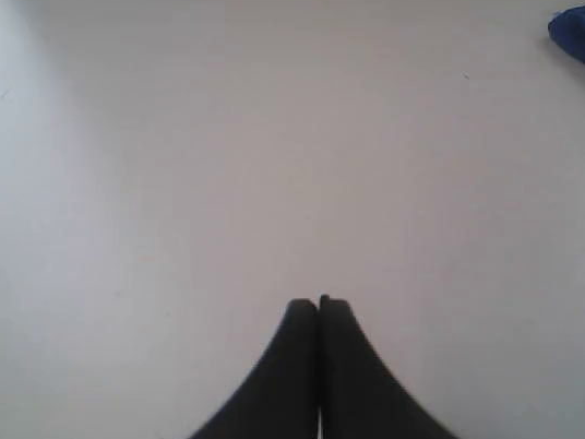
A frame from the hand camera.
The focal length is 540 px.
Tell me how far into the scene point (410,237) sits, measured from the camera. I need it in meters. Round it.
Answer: 0.29 m
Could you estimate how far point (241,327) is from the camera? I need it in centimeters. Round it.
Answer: 26 cm
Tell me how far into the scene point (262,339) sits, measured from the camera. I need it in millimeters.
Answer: 256 mm
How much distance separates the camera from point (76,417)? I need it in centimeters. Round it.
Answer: 24 cm
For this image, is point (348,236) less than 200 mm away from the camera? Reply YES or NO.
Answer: NO
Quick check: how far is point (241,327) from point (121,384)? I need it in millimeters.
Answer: 58 mm
